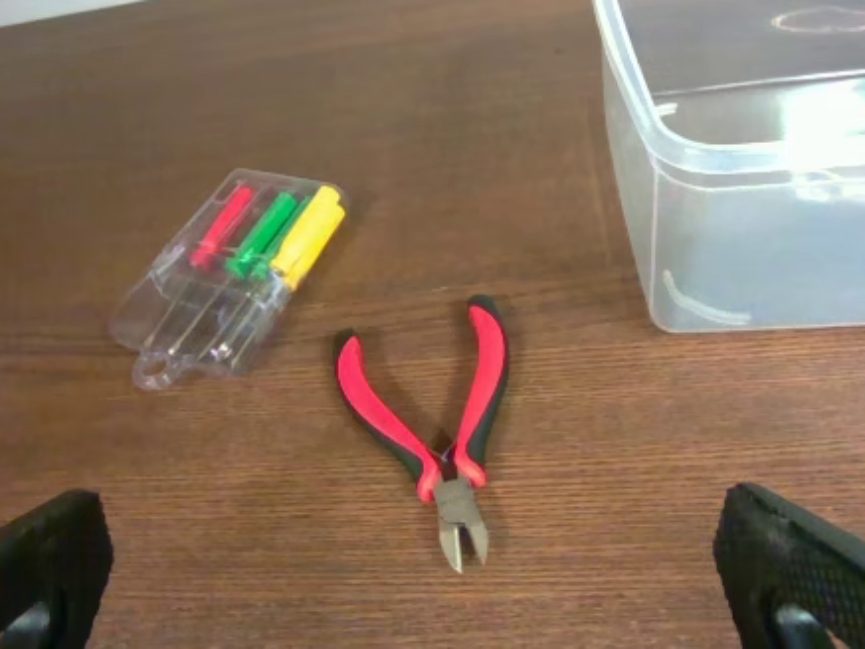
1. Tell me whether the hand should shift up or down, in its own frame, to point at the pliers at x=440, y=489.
down
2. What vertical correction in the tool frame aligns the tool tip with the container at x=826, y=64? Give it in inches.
1.4 up
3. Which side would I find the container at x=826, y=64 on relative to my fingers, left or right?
right
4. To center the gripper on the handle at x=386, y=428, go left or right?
left
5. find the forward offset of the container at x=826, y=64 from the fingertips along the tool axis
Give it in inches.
10.7
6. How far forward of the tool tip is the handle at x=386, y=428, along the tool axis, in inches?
4.8
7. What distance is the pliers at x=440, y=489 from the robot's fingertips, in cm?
13.0
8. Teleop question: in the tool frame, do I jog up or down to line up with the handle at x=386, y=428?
down
